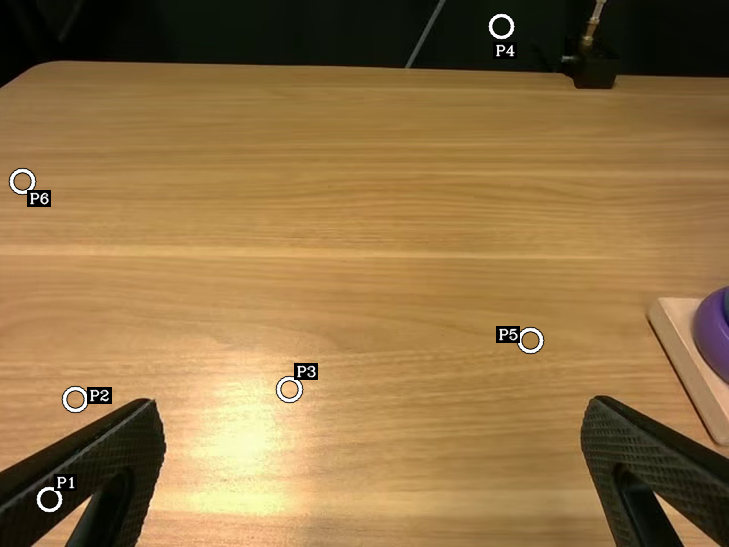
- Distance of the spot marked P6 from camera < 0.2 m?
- no
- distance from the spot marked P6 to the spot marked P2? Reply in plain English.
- Estimated: 0.240 m.
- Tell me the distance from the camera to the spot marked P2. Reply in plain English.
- That's 0.226 m.
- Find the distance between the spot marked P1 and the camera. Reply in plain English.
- Depth: 0.058 m.
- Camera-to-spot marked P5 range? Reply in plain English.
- The camera is 0.261 m from the spot marked P5.
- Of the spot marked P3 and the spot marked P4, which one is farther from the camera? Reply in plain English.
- The spot marked P4 is farther.
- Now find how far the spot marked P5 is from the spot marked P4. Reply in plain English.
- 0.512 m or so.
